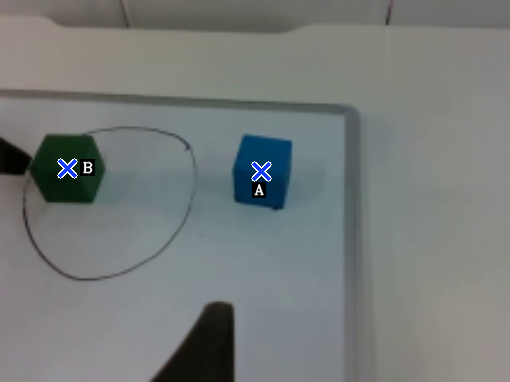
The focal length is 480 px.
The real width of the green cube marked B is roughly 3.0 inches.
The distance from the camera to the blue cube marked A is 17.5 inches.
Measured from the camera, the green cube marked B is 17.9 inches away.
